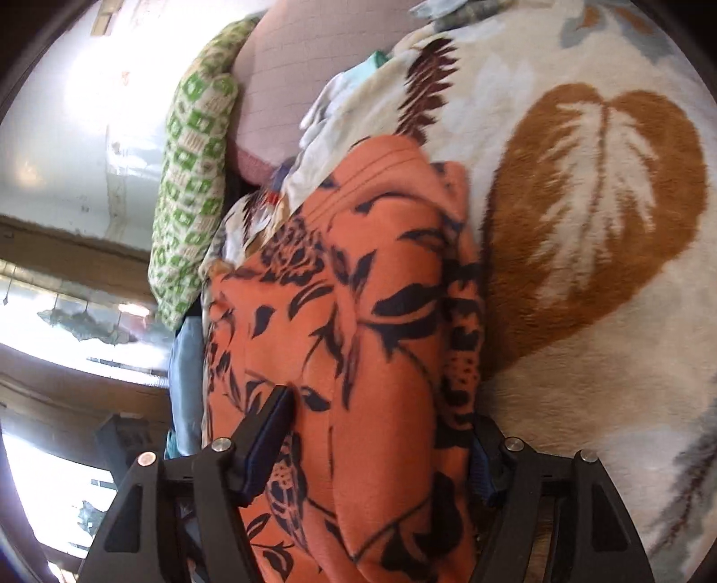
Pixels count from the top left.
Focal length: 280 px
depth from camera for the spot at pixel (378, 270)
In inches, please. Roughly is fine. 3 in
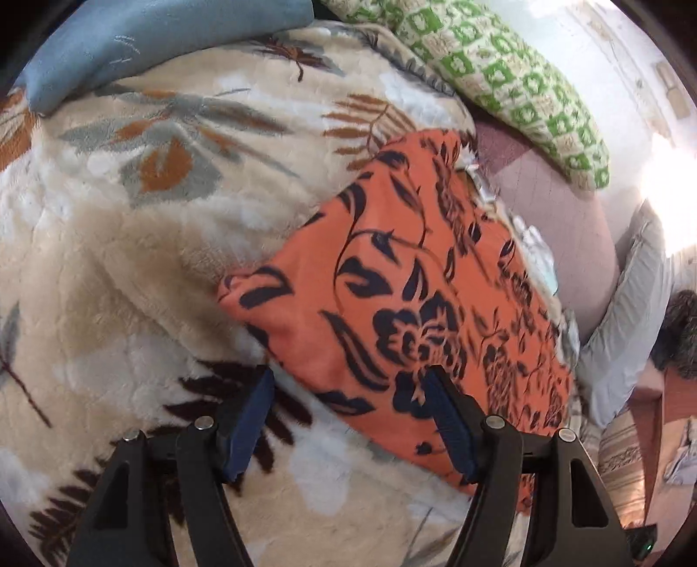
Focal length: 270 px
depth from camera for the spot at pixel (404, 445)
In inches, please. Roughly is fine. 5 in
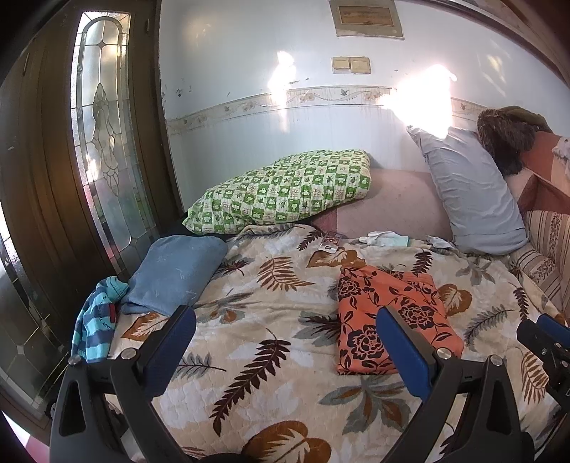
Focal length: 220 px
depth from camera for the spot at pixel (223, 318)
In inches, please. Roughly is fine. 18 in
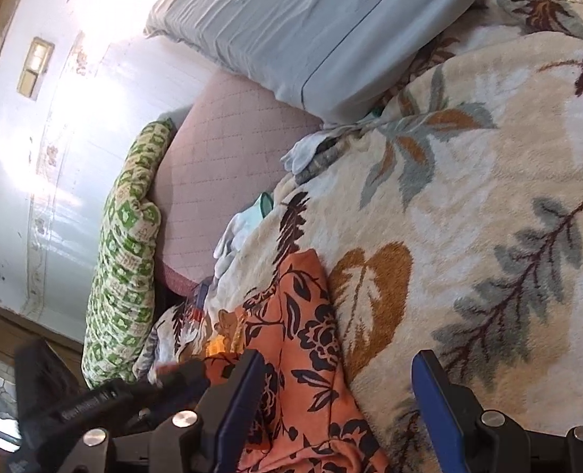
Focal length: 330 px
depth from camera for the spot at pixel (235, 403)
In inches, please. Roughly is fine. 3 in
